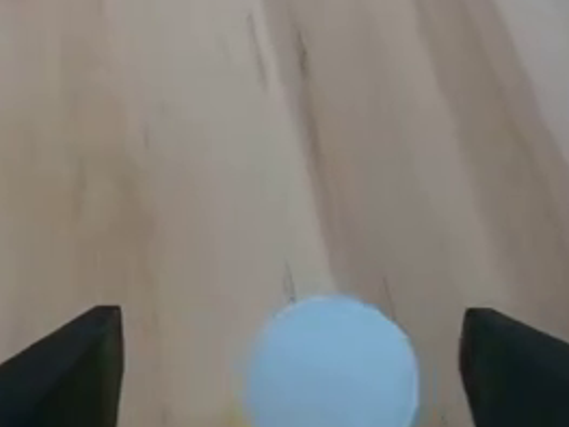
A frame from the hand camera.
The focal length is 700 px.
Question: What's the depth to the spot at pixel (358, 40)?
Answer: About 20.3cm

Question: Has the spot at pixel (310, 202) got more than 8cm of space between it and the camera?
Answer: Yes

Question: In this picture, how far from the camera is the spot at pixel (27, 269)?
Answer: About 16.4cm

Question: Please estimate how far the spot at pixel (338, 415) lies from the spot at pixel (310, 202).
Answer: About 8.5cm

